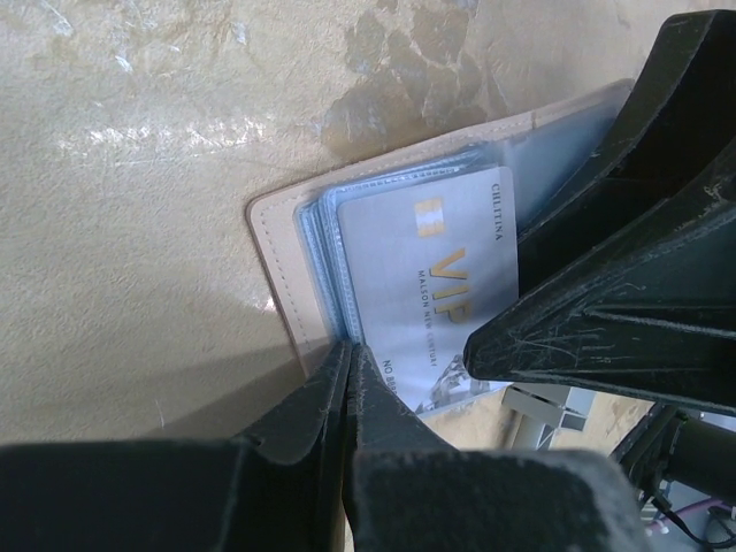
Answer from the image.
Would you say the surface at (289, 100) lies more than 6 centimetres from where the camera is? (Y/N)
Y
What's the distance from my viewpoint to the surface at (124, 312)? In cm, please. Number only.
10.8
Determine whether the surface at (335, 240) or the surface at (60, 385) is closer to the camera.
surface at (60, 385)
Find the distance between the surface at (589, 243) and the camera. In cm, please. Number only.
14.6
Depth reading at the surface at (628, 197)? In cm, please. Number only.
14.1
